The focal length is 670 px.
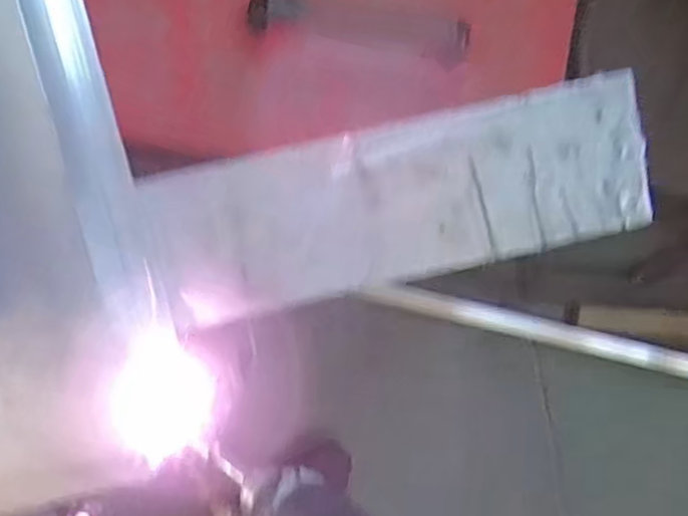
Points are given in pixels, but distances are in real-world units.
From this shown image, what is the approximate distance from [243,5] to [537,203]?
33.1 centimetres

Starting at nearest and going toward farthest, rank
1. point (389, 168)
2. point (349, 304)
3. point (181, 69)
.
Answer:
point (389, 168) < point (181, 69) < point (349, 304)

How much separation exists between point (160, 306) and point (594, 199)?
0.29 meters

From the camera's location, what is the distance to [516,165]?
1.441ft

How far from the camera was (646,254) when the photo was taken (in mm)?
972

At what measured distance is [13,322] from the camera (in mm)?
367

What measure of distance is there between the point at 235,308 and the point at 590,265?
695 mm

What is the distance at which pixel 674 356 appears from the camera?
39.29 inches

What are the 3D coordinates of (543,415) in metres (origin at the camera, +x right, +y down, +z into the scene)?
(0.307, 0.242, 1.024)

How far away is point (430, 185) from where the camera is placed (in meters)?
0.44

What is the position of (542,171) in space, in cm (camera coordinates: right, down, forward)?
(13.1, -5.8, 44.1)

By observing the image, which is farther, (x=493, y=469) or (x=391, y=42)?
(x=493, y=469)

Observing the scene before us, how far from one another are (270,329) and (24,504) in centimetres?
58.3

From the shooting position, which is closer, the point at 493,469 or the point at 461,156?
the point at 461,156

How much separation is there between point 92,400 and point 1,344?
0.191 feet

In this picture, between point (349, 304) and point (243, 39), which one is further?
point (349, 304)

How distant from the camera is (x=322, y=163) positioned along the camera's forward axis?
43.7 centimetres

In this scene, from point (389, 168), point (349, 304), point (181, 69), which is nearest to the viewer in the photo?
point (389, 168)

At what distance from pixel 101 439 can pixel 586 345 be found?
805 mm

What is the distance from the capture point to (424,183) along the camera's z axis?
436 mm

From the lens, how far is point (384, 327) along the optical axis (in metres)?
1.02

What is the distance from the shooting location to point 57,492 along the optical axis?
376 millimetres

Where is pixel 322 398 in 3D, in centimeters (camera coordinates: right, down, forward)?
(-3.3, 21.5, 102.1)
